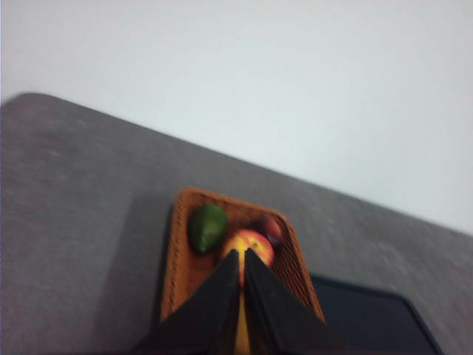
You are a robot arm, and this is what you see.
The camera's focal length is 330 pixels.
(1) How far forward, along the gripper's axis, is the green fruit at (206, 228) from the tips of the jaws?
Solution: Approximately 30.1 centimetres.
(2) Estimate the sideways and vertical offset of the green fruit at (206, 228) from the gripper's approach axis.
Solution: You'd move 5.0 centimetres left and 15.4 centimetres down.
